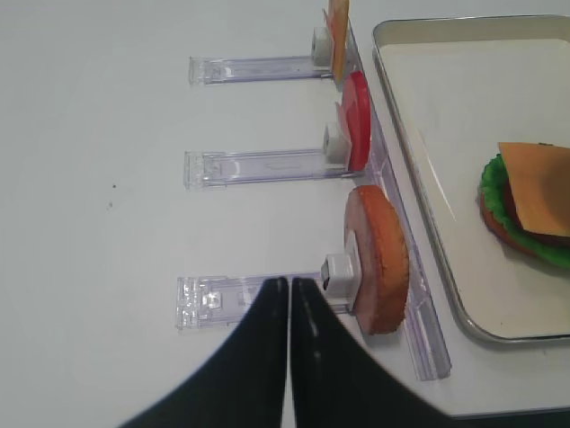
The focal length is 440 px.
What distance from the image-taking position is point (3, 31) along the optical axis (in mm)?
550

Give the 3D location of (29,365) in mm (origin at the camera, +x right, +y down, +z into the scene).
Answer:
(-185, 109, 327)

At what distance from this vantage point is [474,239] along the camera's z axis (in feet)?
1.186

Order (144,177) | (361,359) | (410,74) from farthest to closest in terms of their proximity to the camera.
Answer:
(410,74) > (144,177) > (361,359)

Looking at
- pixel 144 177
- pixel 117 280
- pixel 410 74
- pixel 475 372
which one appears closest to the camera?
pixel 475 372

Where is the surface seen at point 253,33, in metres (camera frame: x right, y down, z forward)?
(-0.038, -0.223, 0.537)

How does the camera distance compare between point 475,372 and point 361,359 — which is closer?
point 361,359

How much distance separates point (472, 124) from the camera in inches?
16.99

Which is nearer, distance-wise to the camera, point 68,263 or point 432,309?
point 432,309

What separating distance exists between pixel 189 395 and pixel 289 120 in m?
0.407

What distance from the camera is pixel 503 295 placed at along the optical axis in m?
0.332

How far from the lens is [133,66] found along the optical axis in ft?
1.663

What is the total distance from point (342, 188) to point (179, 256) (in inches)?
6.08

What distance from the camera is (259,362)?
0.076 m

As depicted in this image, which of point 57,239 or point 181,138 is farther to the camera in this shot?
point 181,138

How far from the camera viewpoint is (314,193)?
0.397 metres

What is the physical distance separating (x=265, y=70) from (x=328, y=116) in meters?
0.101

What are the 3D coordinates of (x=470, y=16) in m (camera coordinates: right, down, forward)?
(0.214, -0.227, 0.501)

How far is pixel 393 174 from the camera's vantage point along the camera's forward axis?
1.298 feet

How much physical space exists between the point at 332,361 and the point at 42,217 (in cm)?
39.5

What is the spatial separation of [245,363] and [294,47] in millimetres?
500

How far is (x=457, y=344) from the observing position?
0.317m

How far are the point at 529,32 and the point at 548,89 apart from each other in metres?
0.087
